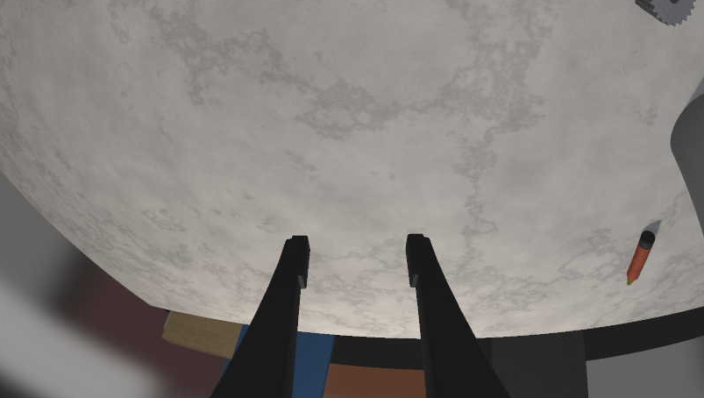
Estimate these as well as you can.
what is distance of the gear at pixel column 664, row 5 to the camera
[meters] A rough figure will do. 0.08m
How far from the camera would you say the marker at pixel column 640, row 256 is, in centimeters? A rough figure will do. 22cm
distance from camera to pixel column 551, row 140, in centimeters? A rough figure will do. 18cm
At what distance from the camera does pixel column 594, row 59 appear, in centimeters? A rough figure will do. 13cm
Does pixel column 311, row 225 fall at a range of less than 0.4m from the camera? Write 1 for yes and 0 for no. 1
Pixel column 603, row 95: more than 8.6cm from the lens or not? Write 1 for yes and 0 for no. 1
